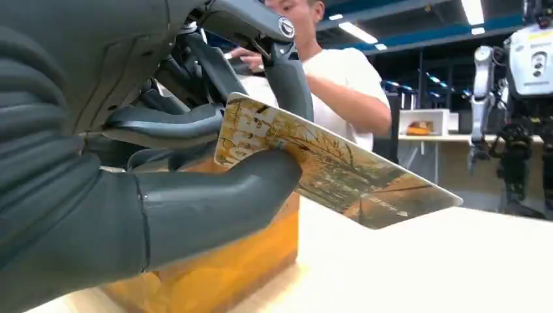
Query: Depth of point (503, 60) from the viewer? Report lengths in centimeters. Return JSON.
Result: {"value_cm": 103.3}
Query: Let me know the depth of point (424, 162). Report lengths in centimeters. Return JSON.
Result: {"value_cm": 149.4}
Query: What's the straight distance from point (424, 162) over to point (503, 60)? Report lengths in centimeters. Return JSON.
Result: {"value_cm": 60.8}
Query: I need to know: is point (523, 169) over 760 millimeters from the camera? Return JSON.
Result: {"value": true}
